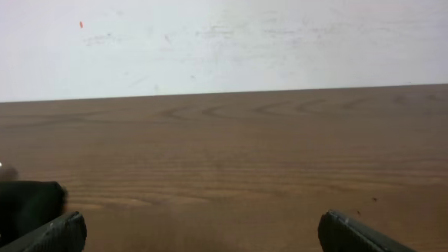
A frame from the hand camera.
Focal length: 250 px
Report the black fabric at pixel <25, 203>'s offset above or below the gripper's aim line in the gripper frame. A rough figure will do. The gripper's vertical error to the black fabric at pixel <25, 203>, expressed in its own frame, is 5 in down.
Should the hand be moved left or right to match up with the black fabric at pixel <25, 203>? For alignment with the black fabric at pixel <25, 203>, the direction of travel is left.
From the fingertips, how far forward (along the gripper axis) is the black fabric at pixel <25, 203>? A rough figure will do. Moving straight along its axis, the tool tip reaches the level of the black fabric at pixel <25, 203> after 6 in.
